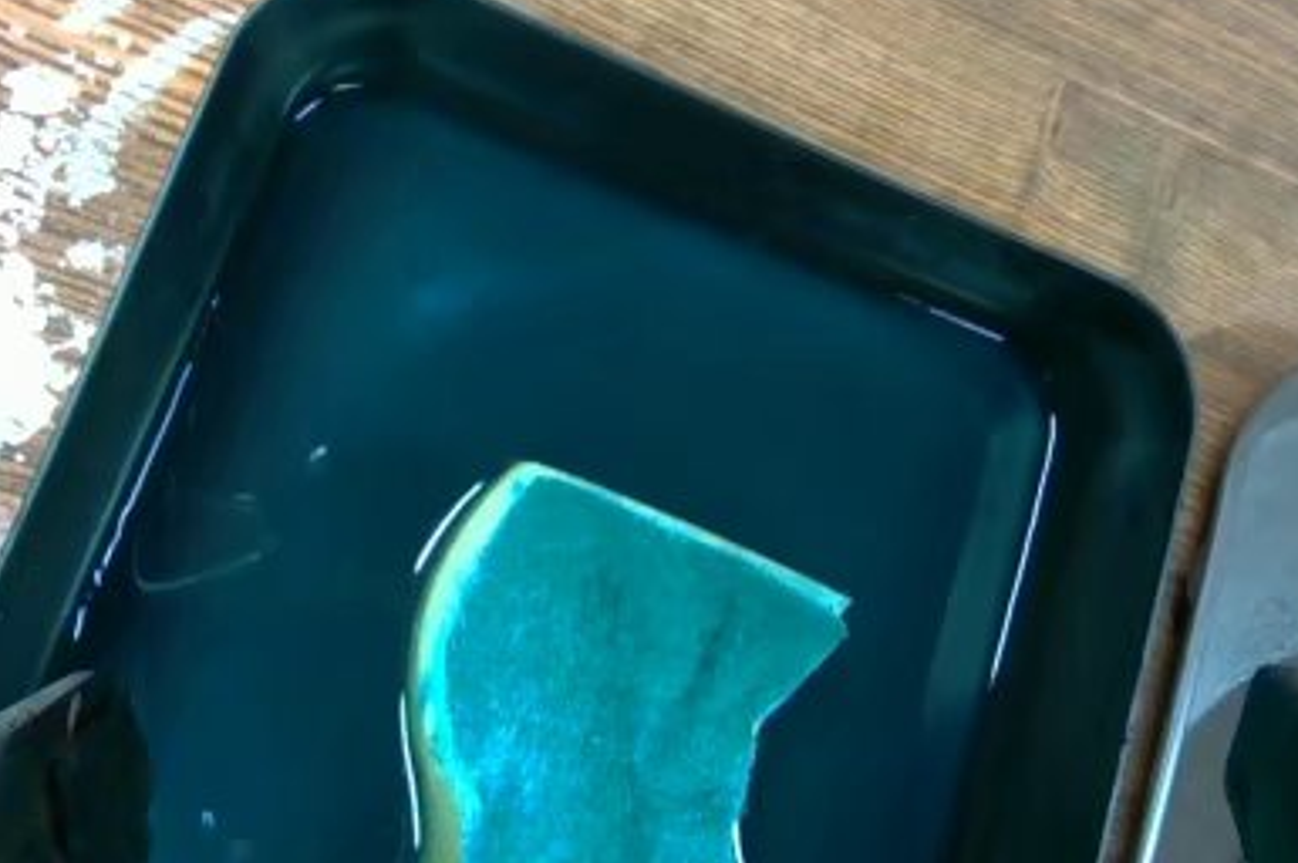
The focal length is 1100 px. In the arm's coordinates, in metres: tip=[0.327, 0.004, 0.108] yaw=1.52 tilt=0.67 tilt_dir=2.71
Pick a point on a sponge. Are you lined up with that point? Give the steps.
Sponge: pixel (611, 696)
Where the gripper would land if lowered straight down: (533, 631)
Error right in the image ≈ 0.014 m
Error up in the image ≈ -0.011 m
Image right, in the arm's axes = (cos(yaw), sin(yaw)) = (cos(1.52), sin(1.52)) = (0.051, 0.999)
Image up, in the arm's axes = (-sin(yaw), cos(yaw)) = (-0.999, 0.051)
Move = error right × image right + error up × image up = 0.014 × (0.051, 0.999) + (-0.011) × (-0.999, 0.051) = (0.012, 0.013) m
New position = tip + move = (0.327, 0.004) + (0.012, 0.013) = (0.339, 0.017) m
Distance to move = √(0.012² + 0.013²) = 0.018 m
Lined up (within 0.02 m)? 0.018 < 0.02, so yes
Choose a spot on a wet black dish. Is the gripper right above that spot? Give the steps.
Wet black dish: pixel (716, 123)
Where the gripper would land if lowered straight down: (533, 631)
Error right in the image ≈ 0.029 m
Error up in the image ≈ 0.088 m
Image right, in the arm's axes = (cos(yaw), sin(yaw)) = (cos(1.52), sin(1.52)) = (0.051, 0.999)
Image up, in the arm's axes = (-sin(yaw), cos(yaw)) = (-0.999, 0.051)
Move = error right × image right + error up × image up = 0.029 × (0.051, 0.999) + 0.088 × (-0.999, 0.051) = (-0.086, 0.033) m
New position = tip + move = (0.327, 0.004) + (-0.086, 0.033) = (0.241, 0.037) m
Distance to move = √((-0.086)² + 0.033²) = 0.092 m
Lined up (within 0.02 m)? 0.092 ≥ 0.02, so no
